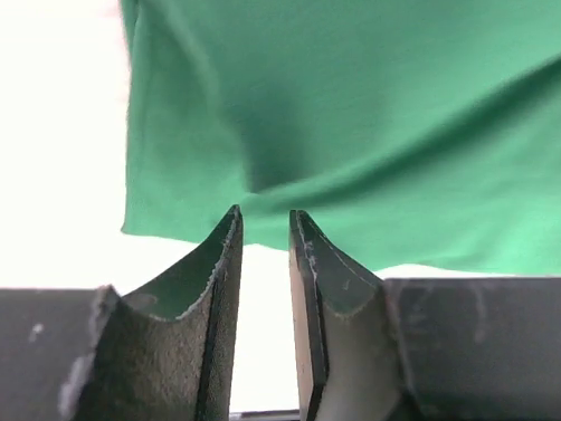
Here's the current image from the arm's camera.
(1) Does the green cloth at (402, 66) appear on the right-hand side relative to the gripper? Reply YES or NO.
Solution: YES
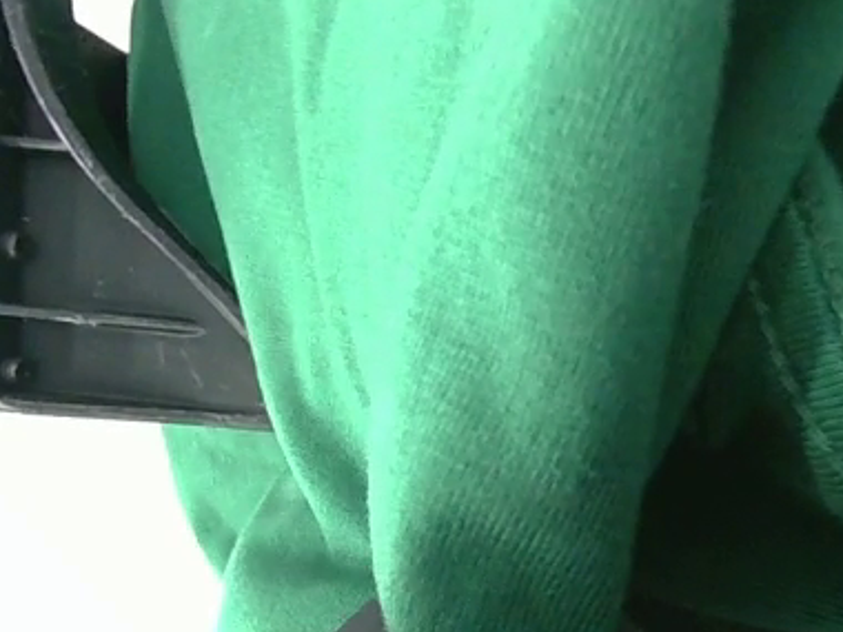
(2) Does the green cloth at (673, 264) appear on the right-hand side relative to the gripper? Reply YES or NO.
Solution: YES
